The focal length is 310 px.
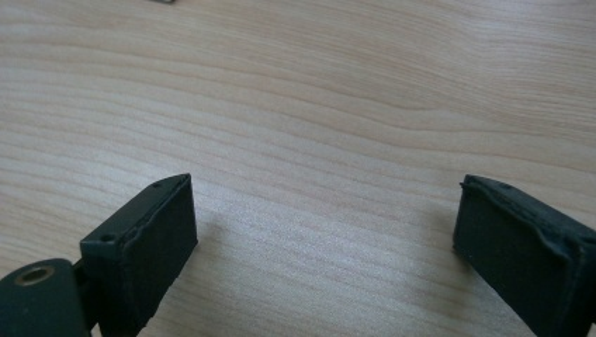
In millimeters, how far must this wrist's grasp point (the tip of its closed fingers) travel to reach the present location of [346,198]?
10

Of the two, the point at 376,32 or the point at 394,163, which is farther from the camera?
the point at 376,32

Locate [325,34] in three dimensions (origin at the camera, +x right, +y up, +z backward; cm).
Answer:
(1.3, 6.5, -14.7)

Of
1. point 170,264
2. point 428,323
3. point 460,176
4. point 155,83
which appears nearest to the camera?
point 170,264

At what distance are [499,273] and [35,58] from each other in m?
0.20

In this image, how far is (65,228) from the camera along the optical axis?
111 millimetres

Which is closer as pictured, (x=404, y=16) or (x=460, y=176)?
(x=460, y=176)

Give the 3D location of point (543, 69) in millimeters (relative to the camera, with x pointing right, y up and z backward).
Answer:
(110, 44, -136)

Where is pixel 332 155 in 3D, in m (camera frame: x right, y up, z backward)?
(0.014, 0.005, -0.120)

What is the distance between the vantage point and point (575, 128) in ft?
0.40

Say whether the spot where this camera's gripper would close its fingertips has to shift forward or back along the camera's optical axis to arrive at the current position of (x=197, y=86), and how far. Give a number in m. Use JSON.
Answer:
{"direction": "forward", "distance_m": 0.023}

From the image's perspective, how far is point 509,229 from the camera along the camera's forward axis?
68 mm

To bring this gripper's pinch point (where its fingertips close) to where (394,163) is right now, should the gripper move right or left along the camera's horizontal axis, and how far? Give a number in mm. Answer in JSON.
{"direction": "right", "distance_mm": 29}

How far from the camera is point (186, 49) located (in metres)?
0.14

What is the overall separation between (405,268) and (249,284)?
2.06 inches

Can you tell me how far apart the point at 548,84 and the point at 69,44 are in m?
0.22

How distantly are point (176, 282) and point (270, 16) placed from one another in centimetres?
12.9

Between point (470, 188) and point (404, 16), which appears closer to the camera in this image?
point (470, 188)

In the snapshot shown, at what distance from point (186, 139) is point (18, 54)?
3.98 inches

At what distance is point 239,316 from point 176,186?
4.8 cm

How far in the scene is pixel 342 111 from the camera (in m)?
0.13

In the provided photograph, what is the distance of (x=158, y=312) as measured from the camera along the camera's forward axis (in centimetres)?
9.8

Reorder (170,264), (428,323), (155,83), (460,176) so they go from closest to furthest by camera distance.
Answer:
(170,264) → (428,323) → (460,176) → (155,83)

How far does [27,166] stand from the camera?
4.78 inches

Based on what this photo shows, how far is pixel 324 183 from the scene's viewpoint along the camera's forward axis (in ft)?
0.38

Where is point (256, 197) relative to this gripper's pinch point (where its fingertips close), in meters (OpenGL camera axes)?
(-0.024, -0.004, -0.001)

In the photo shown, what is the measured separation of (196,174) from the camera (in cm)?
11.8
